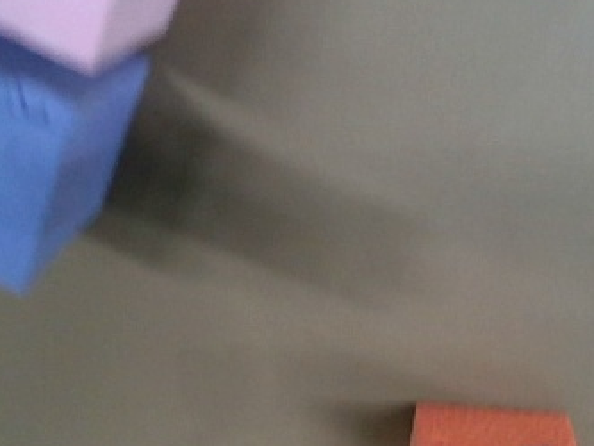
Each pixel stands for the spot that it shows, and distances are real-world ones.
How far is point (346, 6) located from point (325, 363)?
132 mm

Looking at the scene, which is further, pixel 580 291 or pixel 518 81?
pixel 580 291

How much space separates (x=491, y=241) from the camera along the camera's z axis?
233 mm

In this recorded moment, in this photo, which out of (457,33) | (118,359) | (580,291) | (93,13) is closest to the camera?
(93,13)

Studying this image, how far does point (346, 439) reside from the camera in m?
0.279

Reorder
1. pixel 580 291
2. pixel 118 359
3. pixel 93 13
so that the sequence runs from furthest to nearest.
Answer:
pixel 118 359 > pixel 580 291 > pixel 93 13

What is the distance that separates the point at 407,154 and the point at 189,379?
0.125 meters

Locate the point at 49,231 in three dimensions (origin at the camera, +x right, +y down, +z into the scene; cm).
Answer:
(-6.6, 0.2, 19.2)

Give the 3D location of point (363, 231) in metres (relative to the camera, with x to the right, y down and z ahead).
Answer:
(0.023, 0.003, 0.238)

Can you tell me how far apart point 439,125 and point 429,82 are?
1.4 centimetres

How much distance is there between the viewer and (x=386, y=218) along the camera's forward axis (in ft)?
0.771

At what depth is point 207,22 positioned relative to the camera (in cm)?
21.5

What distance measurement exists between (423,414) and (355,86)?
5.04 inches

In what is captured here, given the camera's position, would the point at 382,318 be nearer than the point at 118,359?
Yes

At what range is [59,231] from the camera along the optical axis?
0.206 metres

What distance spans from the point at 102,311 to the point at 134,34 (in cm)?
11.9

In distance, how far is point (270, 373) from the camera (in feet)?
0.885

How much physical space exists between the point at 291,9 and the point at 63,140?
3.14 inches

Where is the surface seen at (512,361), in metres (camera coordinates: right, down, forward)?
(0.081, 0.052, 0.253)

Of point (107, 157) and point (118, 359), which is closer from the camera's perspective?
point (107, 157)

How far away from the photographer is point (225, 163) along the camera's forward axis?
0.234m

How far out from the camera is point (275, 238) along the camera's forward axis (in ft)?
0.800

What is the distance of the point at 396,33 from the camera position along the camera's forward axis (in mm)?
208
